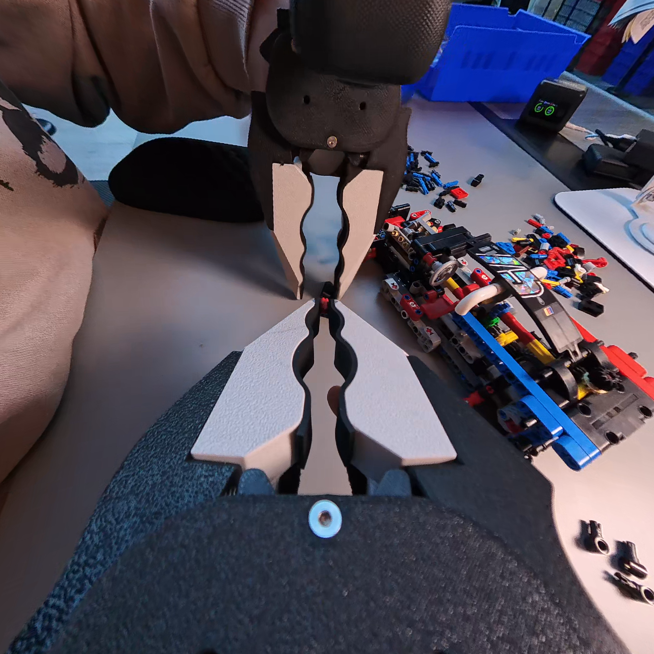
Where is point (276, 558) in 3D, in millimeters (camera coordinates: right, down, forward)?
(-8, 38, 45)

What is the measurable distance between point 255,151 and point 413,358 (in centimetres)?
14.9

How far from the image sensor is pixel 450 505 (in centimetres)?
5.5

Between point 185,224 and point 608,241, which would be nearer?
point 185,224

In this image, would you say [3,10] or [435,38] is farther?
[3,10]

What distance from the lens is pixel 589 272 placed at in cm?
28.3

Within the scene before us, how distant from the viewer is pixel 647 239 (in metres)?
0.317

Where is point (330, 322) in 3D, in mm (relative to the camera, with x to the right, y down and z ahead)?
(2, -2, 129)

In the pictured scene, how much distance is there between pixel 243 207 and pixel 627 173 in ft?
1.817

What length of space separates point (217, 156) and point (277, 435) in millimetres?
348

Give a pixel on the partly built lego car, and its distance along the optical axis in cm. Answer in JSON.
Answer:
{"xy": [495, 318], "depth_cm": 20.1}

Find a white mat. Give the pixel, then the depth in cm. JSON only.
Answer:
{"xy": [601, 219], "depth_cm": 34.2}

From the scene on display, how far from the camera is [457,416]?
73 millimetres

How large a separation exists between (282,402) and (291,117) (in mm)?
152

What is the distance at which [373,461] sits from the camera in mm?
69

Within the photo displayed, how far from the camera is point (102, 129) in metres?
0.576

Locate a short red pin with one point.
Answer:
(324, 304)

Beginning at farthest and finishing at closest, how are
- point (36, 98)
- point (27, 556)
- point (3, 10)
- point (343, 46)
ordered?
point (36, 98) → point (3, 10) → point (27, 556) → point (343, 46)

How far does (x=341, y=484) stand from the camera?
0.163 meters

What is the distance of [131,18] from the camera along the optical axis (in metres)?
0.209
